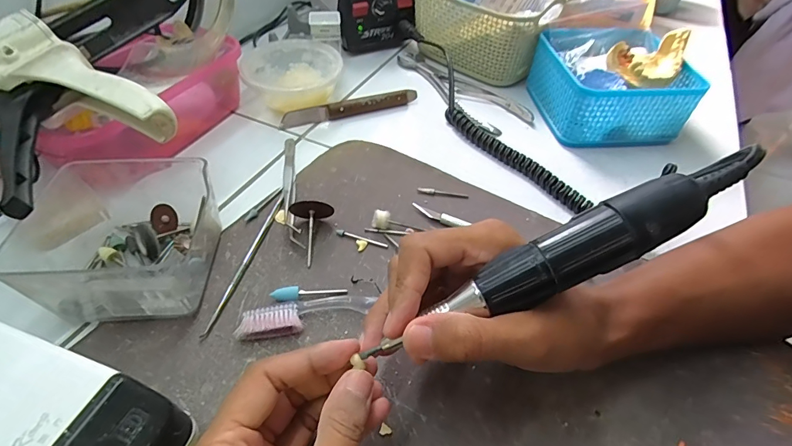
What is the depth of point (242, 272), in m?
0.294
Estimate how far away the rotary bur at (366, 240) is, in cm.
31.6
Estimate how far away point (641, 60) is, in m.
0.388
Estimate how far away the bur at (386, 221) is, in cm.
32.3
